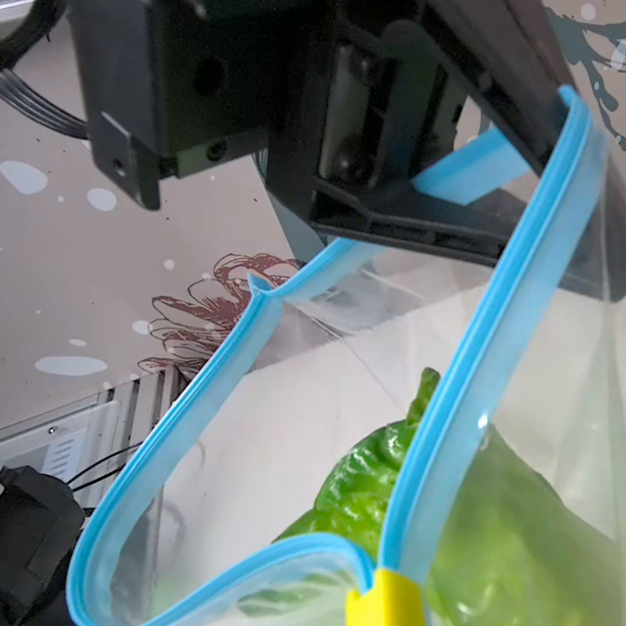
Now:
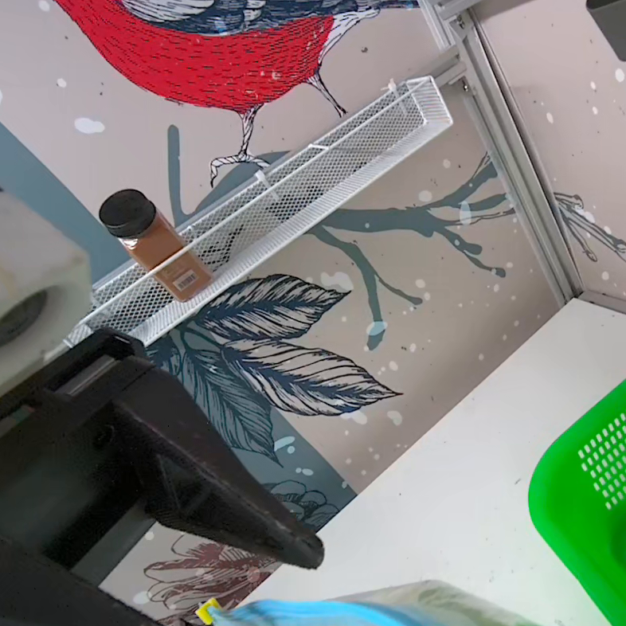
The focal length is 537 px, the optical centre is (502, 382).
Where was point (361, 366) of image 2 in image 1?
hidden
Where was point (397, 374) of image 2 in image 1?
hidden
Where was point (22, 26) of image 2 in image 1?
out of view
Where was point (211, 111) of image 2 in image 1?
out of view
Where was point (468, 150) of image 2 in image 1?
out of view
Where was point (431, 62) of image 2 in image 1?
out of view
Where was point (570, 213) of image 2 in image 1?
out of view
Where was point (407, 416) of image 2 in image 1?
hidden
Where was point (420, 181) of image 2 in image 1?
out of view
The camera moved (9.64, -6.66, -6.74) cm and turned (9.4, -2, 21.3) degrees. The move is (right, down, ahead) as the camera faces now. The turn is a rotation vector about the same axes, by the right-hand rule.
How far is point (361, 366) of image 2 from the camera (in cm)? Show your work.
Same point in image 1: hidden, so can't triangulate
Depth by eye ≈ 77.2 cm
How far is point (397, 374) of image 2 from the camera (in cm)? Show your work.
Same point in image 1: hidden, so can't triangulate
Depth by eye ≈ 80.2 cm
